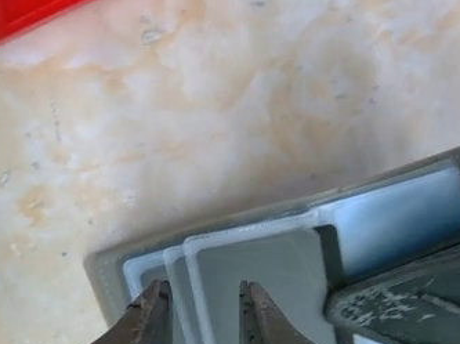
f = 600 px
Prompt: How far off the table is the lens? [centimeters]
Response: 23.5cm

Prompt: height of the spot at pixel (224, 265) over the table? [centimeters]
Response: 3.3cm

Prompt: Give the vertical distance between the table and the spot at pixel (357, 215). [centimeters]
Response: 5.8cm

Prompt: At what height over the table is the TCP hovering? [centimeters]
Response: 10.1cm

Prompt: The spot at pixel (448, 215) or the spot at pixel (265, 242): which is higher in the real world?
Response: the spot at pixel (448, 215)

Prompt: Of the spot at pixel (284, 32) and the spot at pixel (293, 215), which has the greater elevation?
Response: the spot at pixel (293, 215)

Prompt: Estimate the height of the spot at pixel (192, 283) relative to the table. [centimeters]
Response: 2.6cm

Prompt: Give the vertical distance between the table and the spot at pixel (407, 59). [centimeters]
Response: 0.0cm

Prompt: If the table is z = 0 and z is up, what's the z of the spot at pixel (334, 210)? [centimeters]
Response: 5.5cm

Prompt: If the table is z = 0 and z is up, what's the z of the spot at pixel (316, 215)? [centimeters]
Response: 5.3cm

